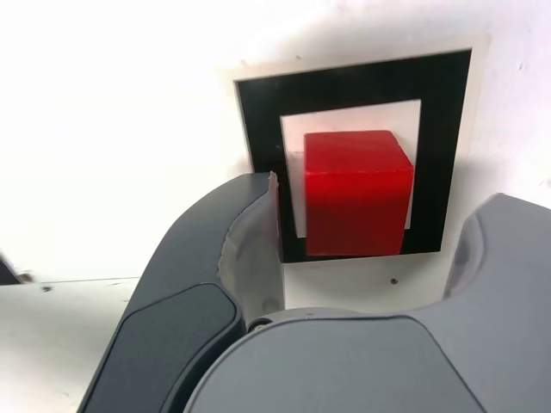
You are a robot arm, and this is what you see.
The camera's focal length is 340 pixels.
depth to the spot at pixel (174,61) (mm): 142
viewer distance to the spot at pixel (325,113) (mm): 150
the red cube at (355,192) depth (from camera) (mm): 125
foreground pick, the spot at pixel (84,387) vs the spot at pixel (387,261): spot at pixel (387,261)
